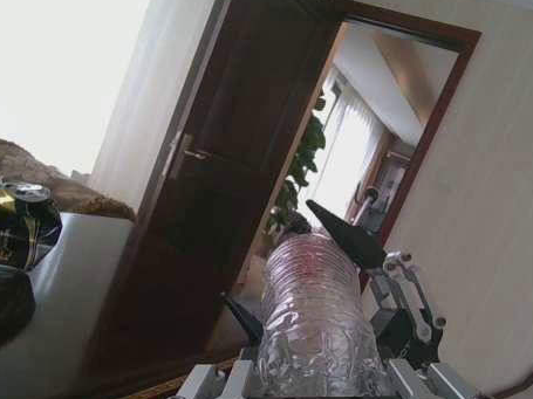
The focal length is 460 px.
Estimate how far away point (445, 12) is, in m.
2.426
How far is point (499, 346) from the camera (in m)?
2.322
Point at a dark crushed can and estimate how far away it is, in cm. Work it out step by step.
Pixel: (8, 222)
Endpoints: (7, 267), (11, 183)
Span in pixels = sqrt((11 - 7)^2 + (267 - 183)^2) = 84 px
True span: about 9.2 cm
Distance = focal length * true span / span in pixels = 460 * 9.2 / 84 = 50.4 cm
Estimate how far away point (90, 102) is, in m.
2.822
